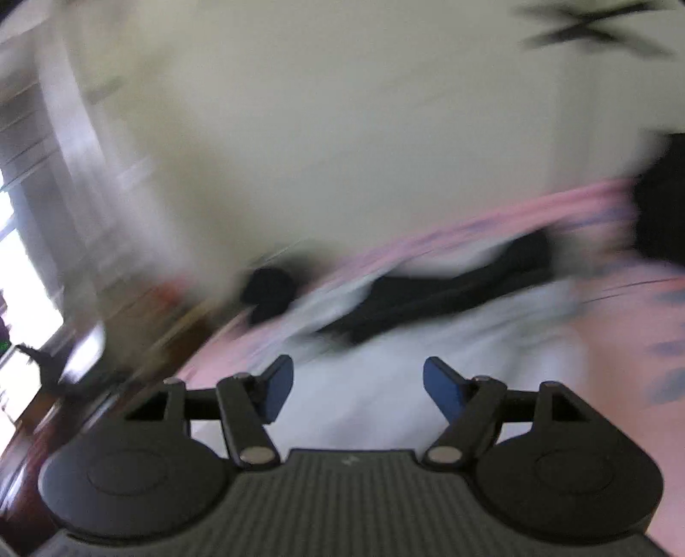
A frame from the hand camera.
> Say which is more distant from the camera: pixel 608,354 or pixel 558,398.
pixel 608,354
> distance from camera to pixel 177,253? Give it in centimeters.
90.5 centimeters
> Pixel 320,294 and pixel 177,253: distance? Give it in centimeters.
56.0 centimeters
